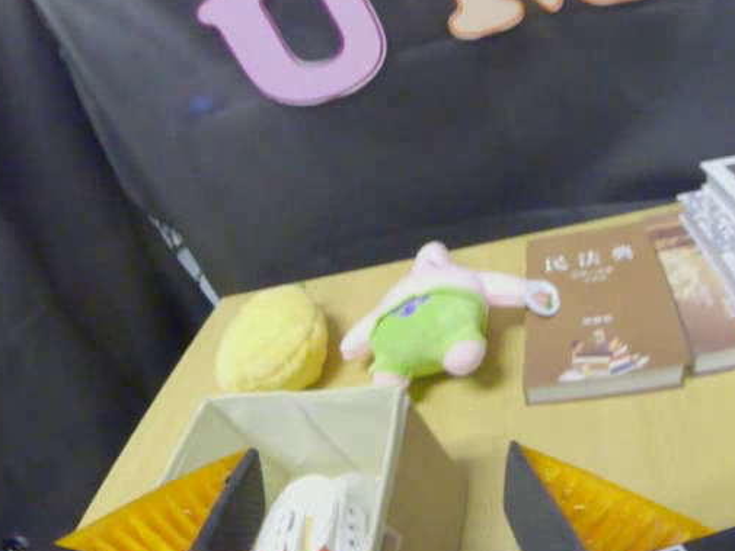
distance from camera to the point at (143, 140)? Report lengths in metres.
0.862
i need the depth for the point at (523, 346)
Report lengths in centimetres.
52.0
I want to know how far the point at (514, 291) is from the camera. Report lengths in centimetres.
52.5
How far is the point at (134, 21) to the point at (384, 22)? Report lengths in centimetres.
50.1
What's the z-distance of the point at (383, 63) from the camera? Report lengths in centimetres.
70.8
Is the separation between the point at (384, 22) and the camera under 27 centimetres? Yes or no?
No
